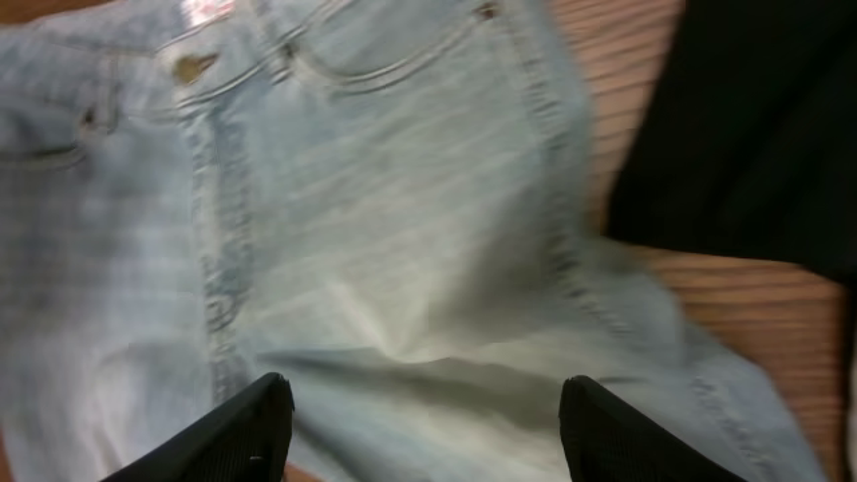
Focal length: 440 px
Operator: To come at the waistband at (109, 58) from its side facing away from the gripper, should you approach it from its left or right, in the camera's view?
Robot: Left
Operator: After rotating the photo 90 degrees counterclockwise, is the denim at (292, 209) higher or lower than the waistband at (109, 58)?
Robot: Higher
Operator: Splitting the photo down the middle, which half would be safe to throw away if the part of the black garment at (737, 186) is needed, left or right?
Robot: Left
Operator: Should a hand pushing the denim at (292, 209) toward the gripper rest on its right side, camera's view?
Robot: No
